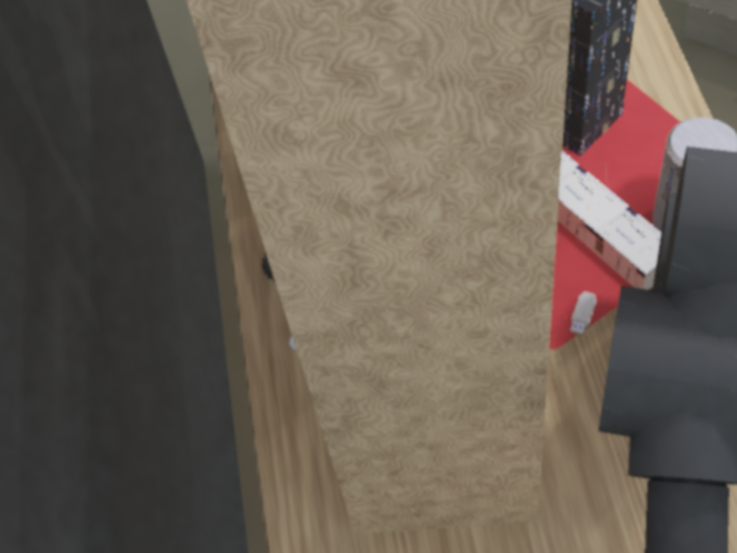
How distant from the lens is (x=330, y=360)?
71.0 cm

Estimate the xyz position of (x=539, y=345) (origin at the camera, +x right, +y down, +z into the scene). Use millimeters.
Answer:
(108, 44, 700)

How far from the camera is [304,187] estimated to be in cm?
56.3

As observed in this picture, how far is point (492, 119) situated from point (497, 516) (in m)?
0.501

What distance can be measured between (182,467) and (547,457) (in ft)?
2.158

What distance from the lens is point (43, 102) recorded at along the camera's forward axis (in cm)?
114.7

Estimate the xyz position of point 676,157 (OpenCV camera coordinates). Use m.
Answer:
(0.280, -0.108, 1.004)

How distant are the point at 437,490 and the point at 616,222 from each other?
0.346 m

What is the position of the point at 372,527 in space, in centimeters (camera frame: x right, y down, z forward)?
(0.3, 21.8, 95.2)

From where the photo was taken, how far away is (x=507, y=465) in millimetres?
850

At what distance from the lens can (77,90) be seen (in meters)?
1.320

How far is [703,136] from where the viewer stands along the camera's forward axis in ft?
3.321

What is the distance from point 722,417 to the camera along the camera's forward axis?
669 mm

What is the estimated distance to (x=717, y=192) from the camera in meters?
0.658

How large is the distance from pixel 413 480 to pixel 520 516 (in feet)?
0.405

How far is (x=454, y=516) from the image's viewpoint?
935mm
